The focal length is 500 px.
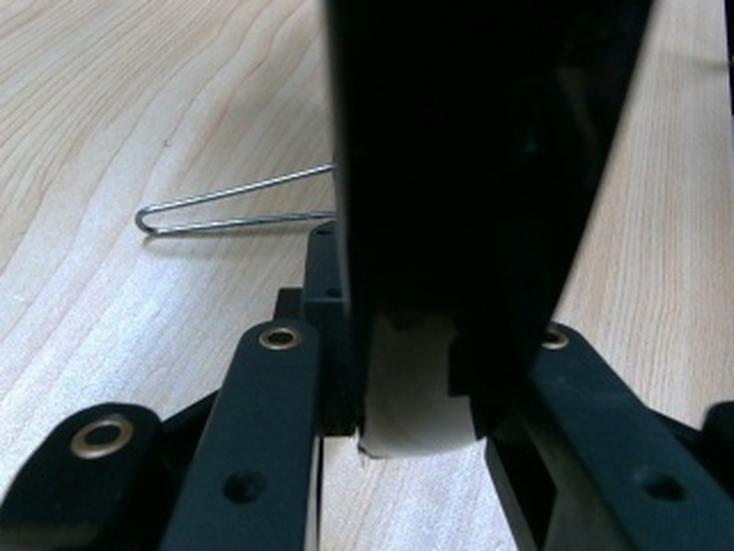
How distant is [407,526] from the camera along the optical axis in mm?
135

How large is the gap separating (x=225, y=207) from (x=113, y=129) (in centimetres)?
6.0

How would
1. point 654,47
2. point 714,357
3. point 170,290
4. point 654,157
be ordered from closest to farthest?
point 170,290 → point 714,357 → point 654,157 → point 654,47

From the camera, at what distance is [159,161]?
7.45 inches

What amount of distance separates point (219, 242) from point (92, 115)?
3.24 inches

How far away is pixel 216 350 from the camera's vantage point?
0.501 feet

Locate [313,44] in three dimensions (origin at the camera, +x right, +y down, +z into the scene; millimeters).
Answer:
(-27, -114, 245)

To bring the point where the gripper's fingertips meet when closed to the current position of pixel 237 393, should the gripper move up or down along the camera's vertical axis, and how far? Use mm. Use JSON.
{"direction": "down", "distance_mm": 20}

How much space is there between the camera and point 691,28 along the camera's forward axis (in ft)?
1.040

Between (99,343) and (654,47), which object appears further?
(654,47)

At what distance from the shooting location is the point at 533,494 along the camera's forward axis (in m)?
0.074

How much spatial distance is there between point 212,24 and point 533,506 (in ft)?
0.828

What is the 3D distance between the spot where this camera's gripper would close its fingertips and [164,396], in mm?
80

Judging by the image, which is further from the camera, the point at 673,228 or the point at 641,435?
the point at 673,228

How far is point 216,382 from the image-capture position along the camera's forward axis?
147 millimetres

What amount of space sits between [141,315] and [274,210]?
0.061m

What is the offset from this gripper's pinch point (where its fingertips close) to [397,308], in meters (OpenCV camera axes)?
(0.003, 0.008, -0.053)

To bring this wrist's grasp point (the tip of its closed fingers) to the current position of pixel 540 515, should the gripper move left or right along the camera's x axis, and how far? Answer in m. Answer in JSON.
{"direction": "right", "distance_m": 0.024}

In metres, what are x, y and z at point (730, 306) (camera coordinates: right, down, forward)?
(0.141, 0.012, 0.198)

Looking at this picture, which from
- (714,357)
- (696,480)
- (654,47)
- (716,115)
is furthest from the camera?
(654,47)

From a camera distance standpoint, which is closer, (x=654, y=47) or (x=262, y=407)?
(x=262, y=407)

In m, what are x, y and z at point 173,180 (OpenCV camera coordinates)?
(-0.074, -0.036, 0.186)

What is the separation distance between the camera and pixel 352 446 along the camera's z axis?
0.144 m

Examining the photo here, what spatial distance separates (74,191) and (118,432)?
0.476 feet

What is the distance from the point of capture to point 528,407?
0.071 meters

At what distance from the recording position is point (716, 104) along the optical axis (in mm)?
274

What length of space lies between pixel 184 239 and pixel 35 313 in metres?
0.051
